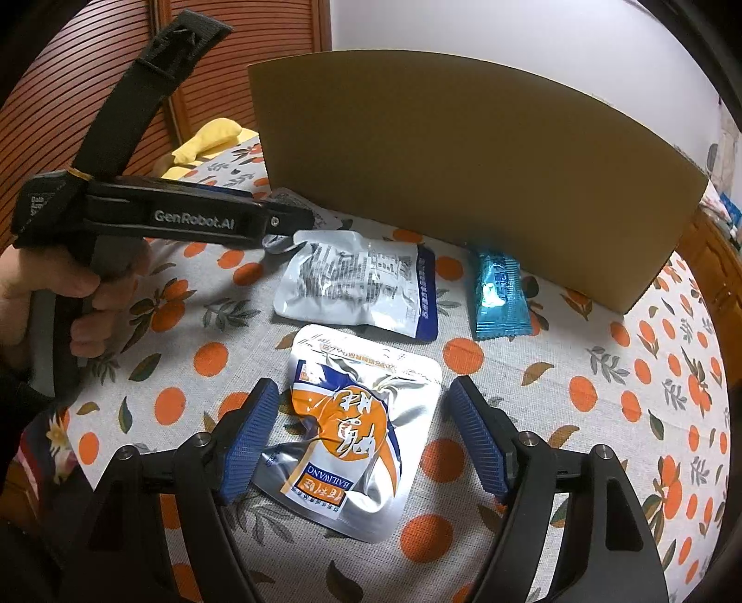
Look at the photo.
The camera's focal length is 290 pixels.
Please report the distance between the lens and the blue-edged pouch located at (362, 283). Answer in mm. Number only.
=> 143
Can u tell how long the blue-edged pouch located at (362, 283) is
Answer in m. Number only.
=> 0.083
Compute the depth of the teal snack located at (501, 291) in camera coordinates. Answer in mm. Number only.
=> 142
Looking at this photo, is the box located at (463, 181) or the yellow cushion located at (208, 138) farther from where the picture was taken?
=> yellow cushion
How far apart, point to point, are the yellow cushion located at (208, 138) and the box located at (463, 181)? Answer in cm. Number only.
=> 62.6
